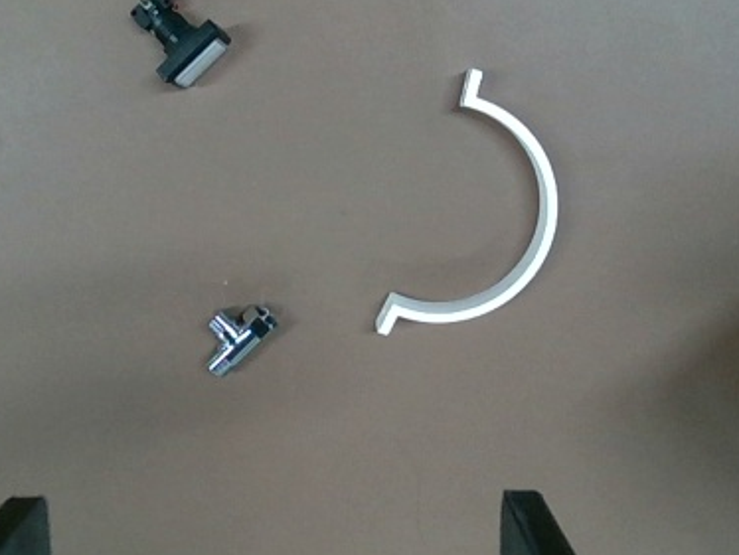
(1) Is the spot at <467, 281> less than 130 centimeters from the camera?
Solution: yes
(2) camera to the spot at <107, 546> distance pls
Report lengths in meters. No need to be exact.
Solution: approx. 0.60 meters
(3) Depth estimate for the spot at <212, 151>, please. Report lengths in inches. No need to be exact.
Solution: approx. 21 inches
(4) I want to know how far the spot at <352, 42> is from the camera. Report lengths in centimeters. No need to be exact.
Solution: approx. 52 centimeters
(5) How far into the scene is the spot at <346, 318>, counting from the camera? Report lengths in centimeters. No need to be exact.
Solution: approx. 57 centimeters
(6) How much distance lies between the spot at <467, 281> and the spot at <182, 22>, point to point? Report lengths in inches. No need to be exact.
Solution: approx. 11 inches
